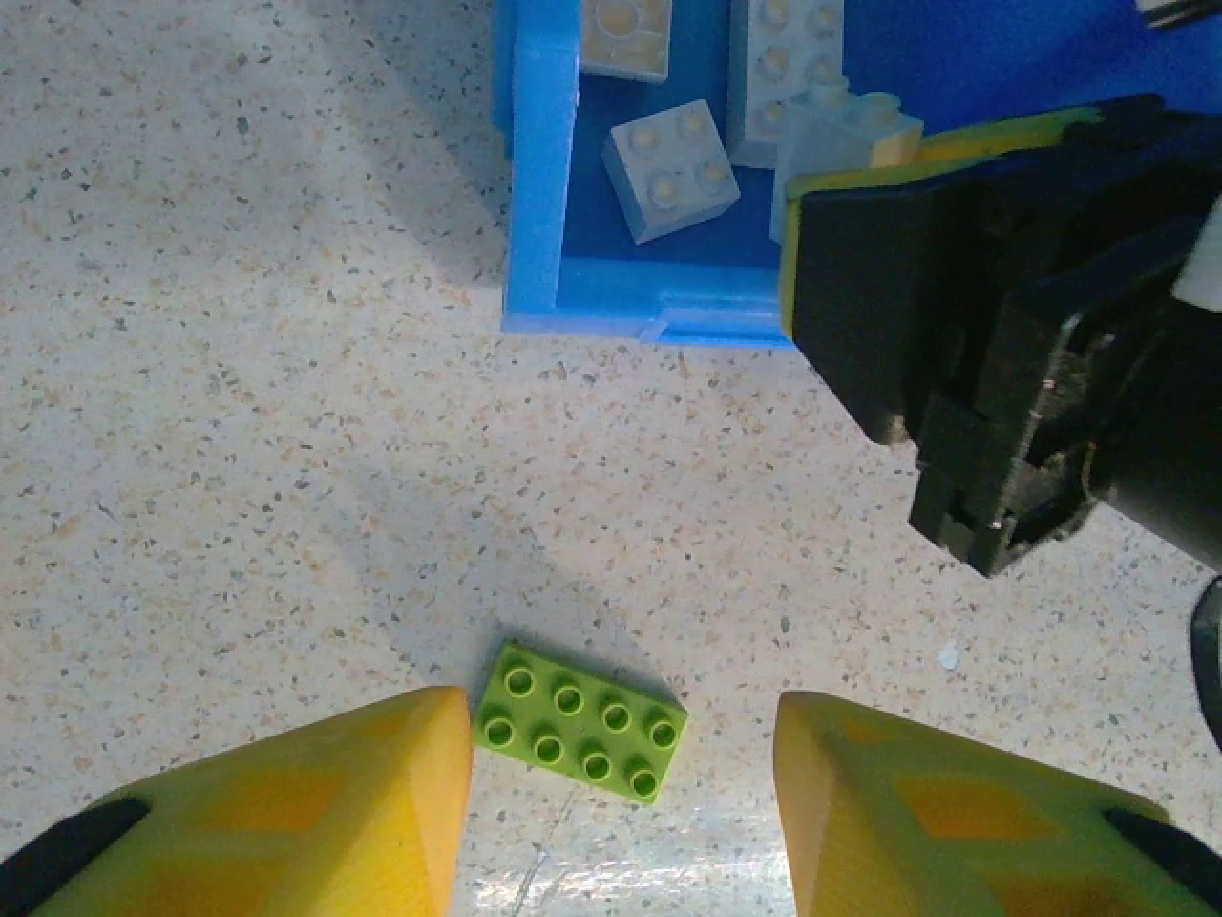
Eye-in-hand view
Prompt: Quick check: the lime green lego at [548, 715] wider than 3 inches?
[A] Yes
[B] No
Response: B

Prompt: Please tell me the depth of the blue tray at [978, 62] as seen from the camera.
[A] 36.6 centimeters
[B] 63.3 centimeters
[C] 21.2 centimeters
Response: C

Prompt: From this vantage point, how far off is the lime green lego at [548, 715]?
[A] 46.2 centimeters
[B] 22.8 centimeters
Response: B

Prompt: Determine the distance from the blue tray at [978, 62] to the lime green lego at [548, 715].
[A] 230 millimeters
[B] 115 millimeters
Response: A

